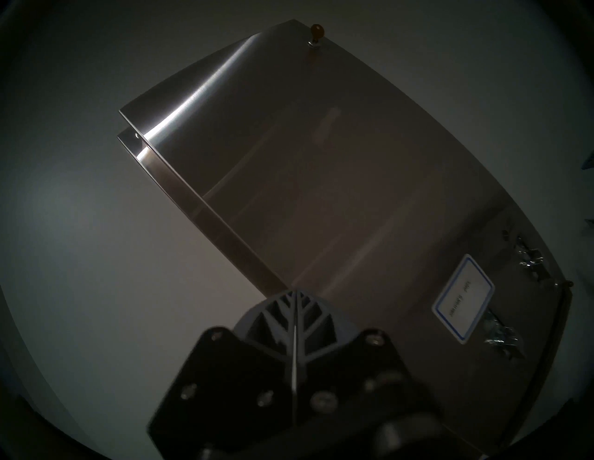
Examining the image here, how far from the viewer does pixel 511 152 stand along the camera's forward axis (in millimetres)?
395

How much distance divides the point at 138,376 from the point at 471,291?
42.6cm

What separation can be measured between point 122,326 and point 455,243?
0.43 metres

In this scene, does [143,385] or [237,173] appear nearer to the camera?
[237,173]

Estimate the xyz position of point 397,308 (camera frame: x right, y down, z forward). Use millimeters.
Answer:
(95, 73, 204)

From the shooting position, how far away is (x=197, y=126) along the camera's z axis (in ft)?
0.72

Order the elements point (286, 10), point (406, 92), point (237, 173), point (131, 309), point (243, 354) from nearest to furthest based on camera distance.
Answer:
1. point (243, 354)
2. point (237, 173)
3. point (131, 309)
4. point (406, 92)
5. point (286, 10)

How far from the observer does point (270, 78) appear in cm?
25.3

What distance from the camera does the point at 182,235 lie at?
0.30m

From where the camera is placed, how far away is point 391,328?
0.20 metres

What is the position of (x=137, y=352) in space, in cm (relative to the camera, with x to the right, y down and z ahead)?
(-21.4, 16.4, 26.5)

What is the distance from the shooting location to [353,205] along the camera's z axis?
22.1cm

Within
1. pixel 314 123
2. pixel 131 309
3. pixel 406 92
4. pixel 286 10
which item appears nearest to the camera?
pixel 314 123

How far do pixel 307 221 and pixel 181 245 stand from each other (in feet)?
0.64

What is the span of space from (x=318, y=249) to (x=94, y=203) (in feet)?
1.14

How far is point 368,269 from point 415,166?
13.4 cm

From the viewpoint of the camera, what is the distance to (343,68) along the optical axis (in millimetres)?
280

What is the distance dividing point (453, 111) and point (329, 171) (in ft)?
1.20

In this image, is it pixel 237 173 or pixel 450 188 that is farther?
pixel 450 188

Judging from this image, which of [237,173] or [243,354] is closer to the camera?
[243,354]

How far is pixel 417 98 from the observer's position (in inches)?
15.17

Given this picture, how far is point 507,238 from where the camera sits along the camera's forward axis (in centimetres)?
25.6

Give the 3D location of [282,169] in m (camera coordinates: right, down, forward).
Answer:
(-0.013, -0.060, 0.219)
